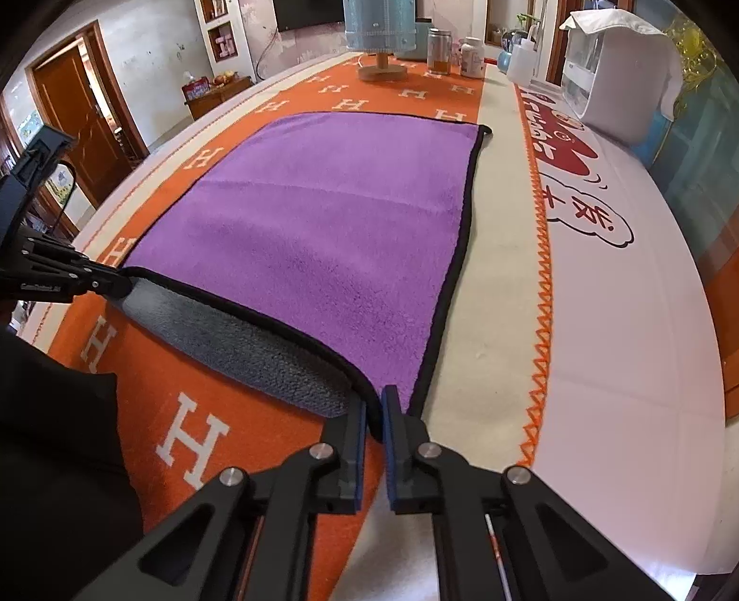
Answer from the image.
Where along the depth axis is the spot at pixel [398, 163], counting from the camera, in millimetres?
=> 249 mm
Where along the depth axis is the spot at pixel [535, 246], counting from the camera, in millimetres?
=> 194 mm
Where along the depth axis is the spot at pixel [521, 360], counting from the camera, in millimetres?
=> 148 mm
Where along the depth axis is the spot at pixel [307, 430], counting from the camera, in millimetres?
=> 135 mm
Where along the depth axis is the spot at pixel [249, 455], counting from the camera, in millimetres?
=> 128 mm
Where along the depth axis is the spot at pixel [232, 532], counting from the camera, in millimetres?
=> 46 mm
